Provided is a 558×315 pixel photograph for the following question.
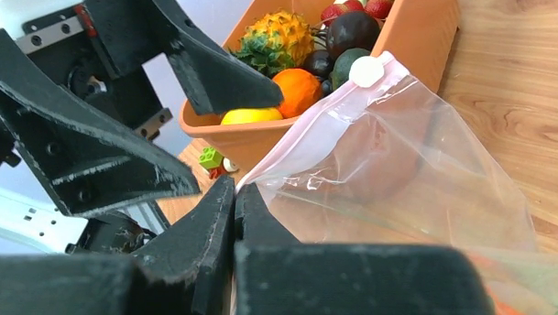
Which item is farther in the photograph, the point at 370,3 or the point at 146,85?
the point at 370,3

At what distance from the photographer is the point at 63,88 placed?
0.179 m

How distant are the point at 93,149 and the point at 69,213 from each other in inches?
1.58

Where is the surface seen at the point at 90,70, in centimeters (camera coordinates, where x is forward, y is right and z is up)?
(23.1, -11.6, 5.3)

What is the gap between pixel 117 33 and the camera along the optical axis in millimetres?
235

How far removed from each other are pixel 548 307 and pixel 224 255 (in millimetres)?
312

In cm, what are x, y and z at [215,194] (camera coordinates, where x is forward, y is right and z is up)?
(12.3, -2.0, -1.1)

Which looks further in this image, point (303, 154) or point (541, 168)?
point (541, 168)

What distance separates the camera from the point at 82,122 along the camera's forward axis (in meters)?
0.172

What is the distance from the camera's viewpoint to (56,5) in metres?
0.214

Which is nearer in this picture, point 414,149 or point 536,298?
point 414,149

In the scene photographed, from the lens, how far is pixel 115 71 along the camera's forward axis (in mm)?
236

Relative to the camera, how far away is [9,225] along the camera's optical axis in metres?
0.444

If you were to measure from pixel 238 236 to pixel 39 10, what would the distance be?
19.5cm

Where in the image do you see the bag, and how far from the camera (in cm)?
[410, 151], 19.8 cm

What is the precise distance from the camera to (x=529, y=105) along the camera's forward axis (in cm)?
42.2

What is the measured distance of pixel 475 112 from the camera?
17.94 inches

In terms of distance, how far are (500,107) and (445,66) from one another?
0.107 metres
